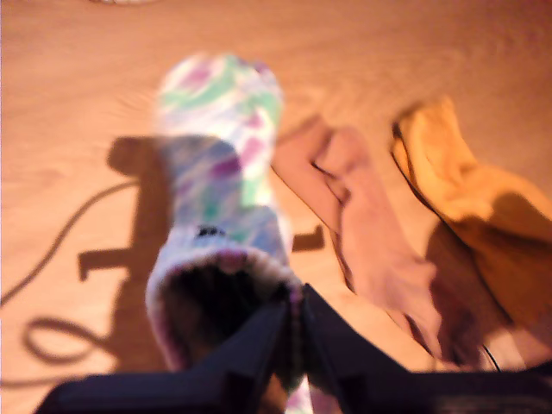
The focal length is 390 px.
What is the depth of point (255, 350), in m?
0.088
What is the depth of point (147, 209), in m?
0.315
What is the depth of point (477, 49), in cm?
43.9
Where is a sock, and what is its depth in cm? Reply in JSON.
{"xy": [495, 210], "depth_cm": 37.3}
